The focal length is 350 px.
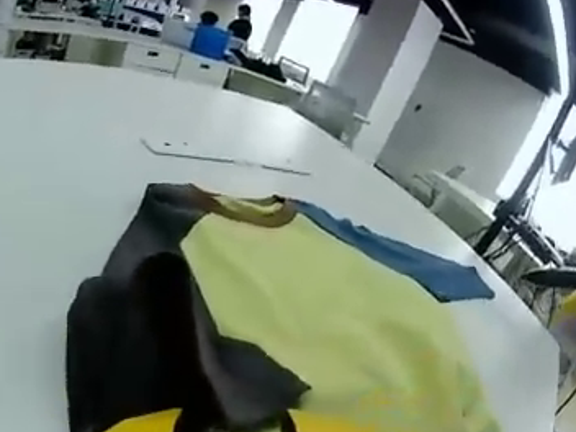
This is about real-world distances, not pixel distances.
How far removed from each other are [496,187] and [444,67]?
1862 millimetres

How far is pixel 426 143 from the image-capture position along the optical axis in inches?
184.20

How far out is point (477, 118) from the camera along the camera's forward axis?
13.753 feet

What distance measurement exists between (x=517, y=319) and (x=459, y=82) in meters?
4.831

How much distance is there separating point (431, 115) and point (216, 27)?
11.400 feet

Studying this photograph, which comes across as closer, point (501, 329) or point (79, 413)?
point (79, 413)

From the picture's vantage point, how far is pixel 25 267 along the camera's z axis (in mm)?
177

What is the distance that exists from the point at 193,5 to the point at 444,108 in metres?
3.951

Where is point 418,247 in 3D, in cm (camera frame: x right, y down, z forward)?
(21.4, 4.5, 53.7)

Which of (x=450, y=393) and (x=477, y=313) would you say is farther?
(x=477, y=313)

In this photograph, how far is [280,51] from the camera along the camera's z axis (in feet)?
18.907

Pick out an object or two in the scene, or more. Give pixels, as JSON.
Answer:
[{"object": "dark grey sleeve", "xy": [139, 342]}]

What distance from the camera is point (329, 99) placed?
2947mm

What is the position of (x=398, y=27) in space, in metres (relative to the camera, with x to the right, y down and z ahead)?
(1.450, -2.377, 3.703)

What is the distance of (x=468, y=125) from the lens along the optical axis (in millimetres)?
4268

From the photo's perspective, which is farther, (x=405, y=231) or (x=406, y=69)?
(x=406, y=69)

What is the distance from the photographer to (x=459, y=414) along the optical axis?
0.182 m

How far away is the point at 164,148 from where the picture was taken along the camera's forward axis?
42.7cm
